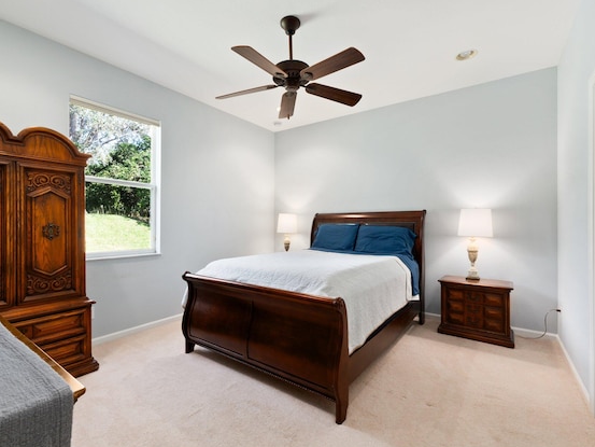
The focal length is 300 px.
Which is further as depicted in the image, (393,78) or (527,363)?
(393,78)

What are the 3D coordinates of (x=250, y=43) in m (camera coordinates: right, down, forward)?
(-0.42, -1.59, 2.68)

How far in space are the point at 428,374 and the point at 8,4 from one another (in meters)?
4.23

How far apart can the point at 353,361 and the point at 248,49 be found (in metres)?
2.12

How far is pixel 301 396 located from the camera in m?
2.06

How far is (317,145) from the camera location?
474 centimetres

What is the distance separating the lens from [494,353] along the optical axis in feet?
9.06

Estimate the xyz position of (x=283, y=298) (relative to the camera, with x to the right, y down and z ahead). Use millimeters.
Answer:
(-97, 516, 2081)

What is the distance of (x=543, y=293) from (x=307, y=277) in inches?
106

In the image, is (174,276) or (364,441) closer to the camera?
(364,441)

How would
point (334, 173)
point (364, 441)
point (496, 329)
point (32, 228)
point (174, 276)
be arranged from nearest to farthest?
point (364, 441)
point (32, 228)
point (496, 329)
point (174, 276)
point (334, 173)

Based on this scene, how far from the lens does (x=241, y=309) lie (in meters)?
2.35

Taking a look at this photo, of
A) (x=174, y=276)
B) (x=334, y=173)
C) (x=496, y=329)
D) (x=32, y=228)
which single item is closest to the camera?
(x=32, y=228)

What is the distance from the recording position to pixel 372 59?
9.69 ft

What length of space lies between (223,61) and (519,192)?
336 cm

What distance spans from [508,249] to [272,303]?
277 cm

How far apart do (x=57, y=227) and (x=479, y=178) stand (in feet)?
13.6

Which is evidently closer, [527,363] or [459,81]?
[527,363]

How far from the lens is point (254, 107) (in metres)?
4.12

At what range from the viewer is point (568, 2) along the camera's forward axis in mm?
2220

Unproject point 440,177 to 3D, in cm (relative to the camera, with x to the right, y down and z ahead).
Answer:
(175, -57, 375)

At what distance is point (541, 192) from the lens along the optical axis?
3.18 metres

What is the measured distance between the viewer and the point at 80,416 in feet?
5.99
